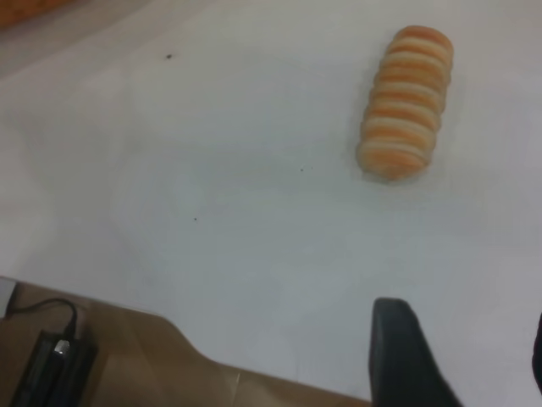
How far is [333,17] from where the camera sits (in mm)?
506

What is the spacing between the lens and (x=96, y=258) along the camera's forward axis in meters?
0.438

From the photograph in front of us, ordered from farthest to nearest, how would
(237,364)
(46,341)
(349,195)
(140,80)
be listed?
(46,341)
(140,80)
(349,195)
(237,364)

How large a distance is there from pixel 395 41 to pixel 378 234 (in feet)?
0.569

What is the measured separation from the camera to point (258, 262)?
429 millimetres

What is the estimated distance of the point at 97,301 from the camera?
0.429 metres

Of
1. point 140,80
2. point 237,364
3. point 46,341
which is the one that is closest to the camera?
point 237,364

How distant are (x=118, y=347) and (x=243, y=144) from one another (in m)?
0.922

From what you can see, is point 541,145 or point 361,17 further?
point 361,17

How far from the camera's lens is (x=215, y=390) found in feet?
3.903

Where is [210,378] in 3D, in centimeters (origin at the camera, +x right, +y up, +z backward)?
(-13.1, -39.6, -119.6)

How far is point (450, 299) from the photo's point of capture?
410 mm

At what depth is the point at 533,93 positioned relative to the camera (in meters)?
0.466

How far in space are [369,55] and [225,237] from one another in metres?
0.221

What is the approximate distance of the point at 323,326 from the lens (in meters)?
0.409

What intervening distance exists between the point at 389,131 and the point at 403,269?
0.372 feet

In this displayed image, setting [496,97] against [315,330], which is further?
[496,97]

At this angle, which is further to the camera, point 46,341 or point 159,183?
point 46,341

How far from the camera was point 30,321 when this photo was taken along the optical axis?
1.253 meters

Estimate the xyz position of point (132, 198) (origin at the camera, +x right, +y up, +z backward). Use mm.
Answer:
(-118, 7, -454)

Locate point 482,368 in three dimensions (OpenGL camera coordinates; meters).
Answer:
(0.162, -0.122, -0.392)

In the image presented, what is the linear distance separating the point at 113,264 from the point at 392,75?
28.7cm

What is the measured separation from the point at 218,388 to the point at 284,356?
0.853 meters
